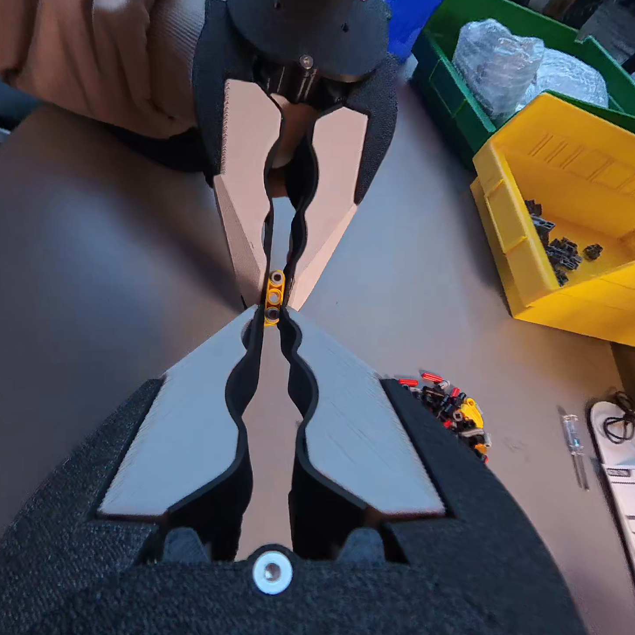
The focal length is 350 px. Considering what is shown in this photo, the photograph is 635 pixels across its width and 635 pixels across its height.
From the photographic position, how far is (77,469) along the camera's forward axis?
63 millimetres

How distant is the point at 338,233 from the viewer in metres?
0.166

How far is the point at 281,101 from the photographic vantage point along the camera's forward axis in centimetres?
17.9

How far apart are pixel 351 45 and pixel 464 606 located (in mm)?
197

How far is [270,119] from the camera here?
157mm

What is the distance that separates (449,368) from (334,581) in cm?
27.2

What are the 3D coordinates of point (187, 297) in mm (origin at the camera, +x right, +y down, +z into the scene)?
(-89, -13, 230)

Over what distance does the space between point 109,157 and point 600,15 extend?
21.501ft

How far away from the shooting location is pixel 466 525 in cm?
6.3

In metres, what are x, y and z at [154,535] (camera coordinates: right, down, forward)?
(-0.028, 0.037, 0.054)

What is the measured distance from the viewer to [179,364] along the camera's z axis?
0.095 m

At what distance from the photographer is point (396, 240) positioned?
1.163ft

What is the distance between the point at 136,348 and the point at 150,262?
6.5 cm

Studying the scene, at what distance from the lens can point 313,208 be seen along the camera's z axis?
6.31 inches

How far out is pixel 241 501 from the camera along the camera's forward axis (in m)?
0.070

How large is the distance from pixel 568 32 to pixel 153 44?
0.634m

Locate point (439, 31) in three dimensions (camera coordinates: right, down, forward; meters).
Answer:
(0.155, -0.377, 0.524)

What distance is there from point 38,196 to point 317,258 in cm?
20.2
